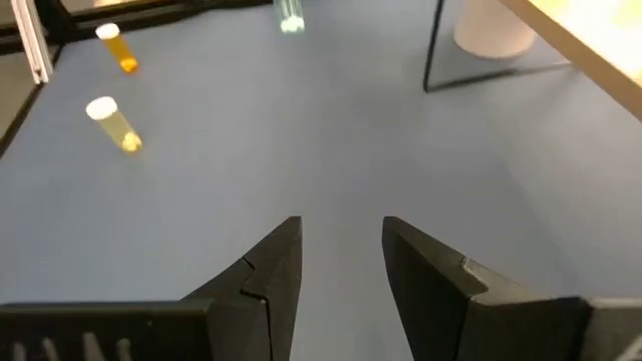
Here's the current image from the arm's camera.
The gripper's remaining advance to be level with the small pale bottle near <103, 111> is 22.9cm.
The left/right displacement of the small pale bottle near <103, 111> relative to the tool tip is 22.5cm to the left.
